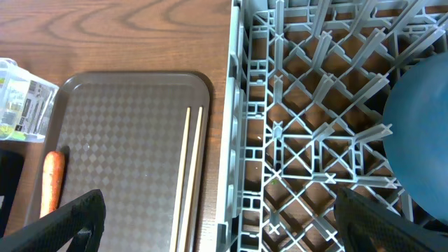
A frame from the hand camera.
<question>What's the along-axis gap between the gripper tips and the chopstick near (175, 230)? Use a full sentence.</question>
<answer>Counting only the direction the gripper points, the chopstick near (175, 230) is ahead of the jaw tips by 6.6 inches.</answer>
<question>Is the chopstick near (175, 230) to the gripper's left or to its right? Use a full sentence.</question>
<answer>From the hand's current position, the chopstick near (175, 230) is to the left.</answer>
